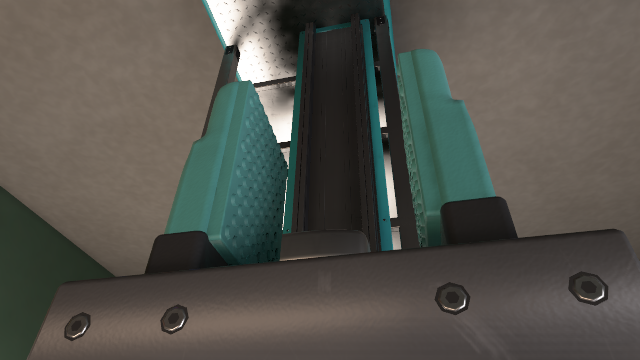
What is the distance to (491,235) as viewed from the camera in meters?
0.071

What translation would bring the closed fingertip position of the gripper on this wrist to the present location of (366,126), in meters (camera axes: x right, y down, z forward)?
(0.101, -0.103, 0.845)

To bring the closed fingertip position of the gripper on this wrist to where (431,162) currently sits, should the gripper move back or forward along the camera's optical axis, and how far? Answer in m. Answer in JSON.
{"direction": "back", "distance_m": 0.044}

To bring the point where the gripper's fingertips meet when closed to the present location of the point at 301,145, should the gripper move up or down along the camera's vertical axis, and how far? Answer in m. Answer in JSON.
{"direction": "up", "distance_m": 0.060}

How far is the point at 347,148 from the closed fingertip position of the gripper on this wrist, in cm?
86.2

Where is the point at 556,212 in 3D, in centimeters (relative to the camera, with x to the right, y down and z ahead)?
(129.4, 17.8, 233.9)

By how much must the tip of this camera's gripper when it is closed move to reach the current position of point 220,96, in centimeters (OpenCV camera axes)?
(-3.2, -0.3, -1.4)

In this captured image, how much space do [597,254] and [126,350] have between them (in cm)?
7.2

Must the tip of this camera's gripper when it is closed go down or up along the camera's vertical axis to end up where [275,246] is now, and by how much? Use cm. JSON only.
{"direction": "down", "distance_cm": 3.8}

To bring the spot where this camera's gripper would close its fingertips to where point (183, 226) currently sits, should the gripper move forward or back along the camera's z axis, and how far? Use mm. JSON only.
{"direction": "back", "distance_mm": 41}

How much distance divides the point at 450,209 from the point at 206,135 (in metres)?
0.062

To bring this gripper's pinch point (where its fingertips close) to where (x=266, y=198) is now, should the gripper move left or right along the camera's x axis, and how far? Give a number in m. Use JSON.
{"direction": "left", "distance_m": 0.020}

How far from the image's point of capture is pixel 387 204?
0.864 m

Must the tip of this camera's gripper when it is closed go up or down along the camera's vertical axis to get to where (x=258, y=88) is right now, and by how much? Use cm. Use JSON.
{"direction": "up", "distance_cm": 24.4}

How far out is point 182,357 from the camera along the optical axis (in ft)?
0.211

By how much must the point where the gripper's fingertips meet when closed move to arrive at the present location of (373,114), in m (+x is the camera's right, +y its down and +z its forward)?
(0.125, -0.140, 0.910)

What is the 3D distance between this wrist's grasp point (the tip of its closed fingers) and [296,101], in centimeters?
102.7

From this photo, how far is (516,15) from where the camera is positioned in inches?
57.46

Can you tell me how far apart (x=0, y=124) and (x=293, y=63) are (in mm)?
1406

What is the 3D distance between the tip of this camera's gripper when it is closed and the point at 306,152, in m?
0.837
